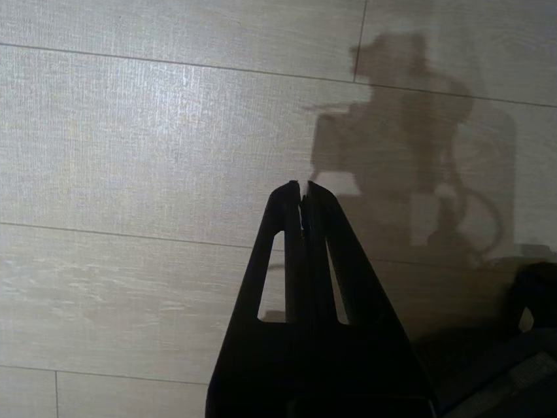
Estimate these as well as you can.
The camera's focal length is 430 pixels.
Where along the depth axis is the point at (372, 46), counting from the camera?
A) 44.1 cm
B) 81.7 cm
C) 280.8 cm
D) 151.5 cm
A
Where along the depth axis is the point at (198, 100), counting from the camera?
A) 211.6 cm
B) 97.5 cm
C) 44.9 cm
C
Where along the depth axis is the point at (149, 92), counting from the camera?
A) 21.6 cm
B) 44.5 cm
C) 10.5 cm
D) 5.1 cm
B
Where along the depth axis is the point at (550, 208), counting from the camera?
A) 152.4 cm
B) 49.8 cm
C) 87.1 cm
B
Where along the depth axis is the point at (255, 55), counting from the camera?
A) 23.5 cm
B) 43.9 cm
B
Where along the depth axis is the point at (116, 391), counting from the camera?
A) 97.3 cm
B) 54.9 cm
B
